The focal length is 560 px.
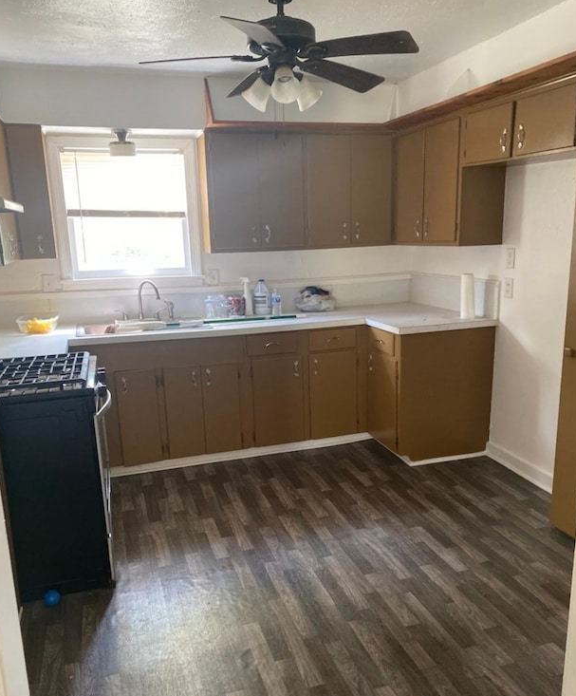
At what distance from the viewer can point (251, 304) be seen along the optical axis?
402cm

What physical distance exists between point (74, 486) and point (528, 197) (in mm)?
2824

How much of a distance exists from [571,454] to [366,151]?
7.93 ft

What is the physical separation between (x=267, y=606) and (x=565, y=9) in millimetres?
3055

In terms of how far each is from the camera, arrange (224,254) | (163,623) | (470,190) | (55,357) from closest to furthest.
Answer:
(163,623)
(55,357)
(470,190)
(224,254)

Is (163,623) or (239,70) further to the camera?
(239,70)

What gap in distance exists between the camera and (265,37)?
200 cm

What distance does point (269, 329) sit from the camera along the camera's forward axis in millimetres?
3603

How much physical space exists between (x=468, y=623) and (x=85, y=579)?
5.31ft

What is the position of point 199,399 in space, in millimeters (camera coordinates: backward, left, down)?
(-3567, 565, 328)

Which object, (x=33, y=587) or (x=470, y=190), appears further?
(x=470, y=190)

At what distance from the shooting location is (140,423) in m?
3.49

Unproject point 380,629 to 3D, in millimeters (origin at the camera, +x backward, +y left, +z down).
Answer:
(-2160, -361, 1091)

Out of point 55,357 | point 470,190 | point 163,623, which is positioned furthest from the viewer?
point 470,190

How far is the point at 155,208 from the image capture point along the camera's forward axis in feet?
12.9

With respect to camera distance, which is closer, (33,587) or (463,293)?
(33,587)

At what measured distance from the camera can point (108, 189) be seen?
12.6 feet

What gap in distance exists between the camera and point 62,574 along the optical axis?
2411mm

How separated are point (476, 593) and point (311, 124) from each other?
2.96 meters

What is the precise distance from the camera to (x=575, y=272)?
2492 millimetres

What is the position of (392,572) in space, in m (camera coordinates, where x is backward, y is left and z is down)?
(-2.51, -0.47, 1.01)

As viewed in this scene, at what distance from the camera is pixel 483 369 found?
11.8 ft

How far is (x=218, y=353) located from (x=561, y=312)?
79.4 inches
